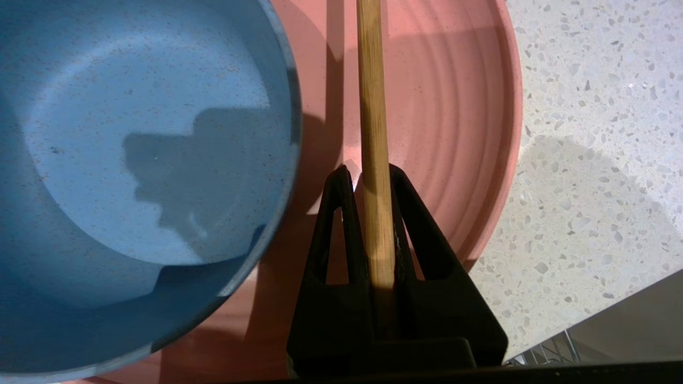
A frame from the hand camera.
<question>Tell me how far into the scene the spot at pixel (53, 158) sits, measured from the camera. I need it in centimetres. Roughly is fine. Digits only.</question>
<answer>13</answer>
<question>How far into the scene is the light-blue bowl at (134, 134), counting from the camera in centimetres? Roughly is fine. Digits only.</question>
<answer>13</answer>
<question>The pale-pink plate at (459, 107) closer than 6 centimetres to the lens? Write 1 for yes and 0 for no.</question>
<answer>0</answer>
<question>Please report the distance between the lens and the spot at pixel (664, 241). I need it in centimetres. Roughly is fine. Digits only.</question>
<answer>14</answer>
